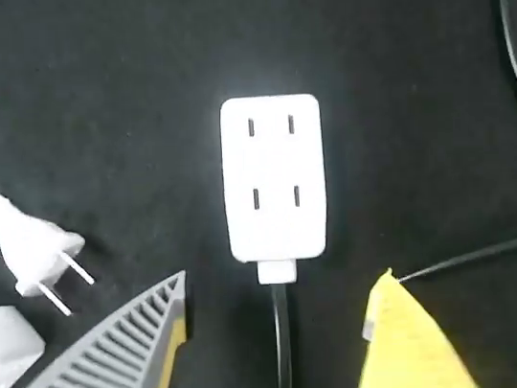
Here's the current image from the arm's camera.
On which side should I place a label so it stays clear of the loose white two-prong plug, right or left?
right
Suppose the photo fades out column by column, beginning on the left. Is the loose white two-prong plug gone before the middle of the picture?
yes
